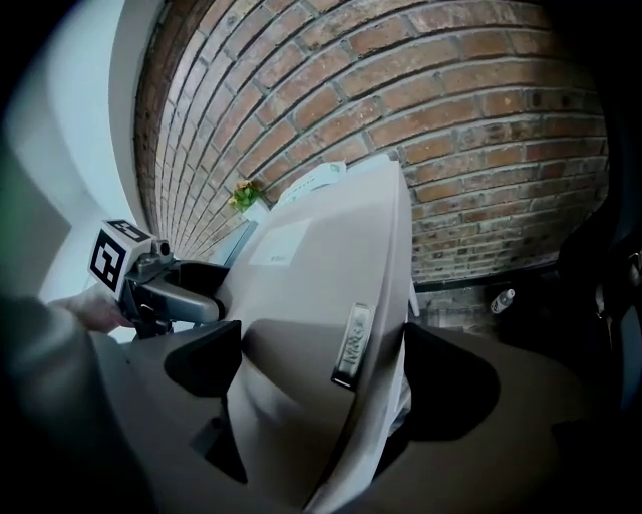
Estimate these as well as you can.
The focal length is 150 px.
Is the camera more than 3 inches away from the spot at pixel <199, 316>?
yes
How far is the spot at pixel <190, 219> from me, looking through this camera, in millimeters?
760 millimeters
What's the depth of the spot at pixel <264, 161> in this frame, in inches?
14.7 inches
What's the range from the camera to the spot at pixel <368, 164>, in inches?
11.4 inches
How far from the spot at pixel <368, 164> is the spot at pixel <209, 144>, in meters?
0.474 meters
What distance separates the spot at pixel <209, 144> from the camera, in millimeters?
345 millimeters
